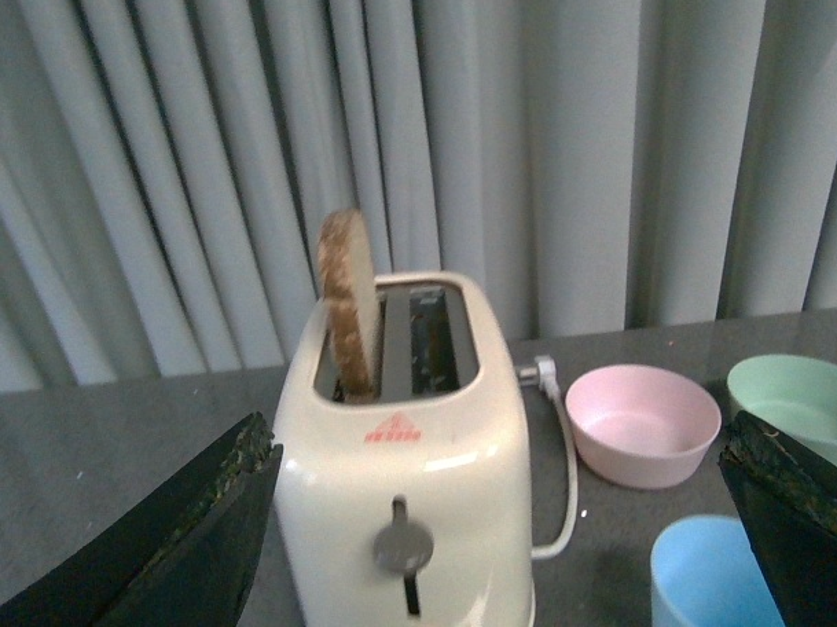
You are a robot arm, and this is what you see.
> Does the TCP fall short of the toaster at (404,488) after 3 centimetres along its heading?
yes
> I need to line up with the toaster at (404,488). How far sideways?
left: 1.0 inches
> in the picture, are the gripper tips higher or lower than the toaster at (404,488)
higher
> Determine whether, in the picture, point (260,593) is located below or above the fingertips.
below
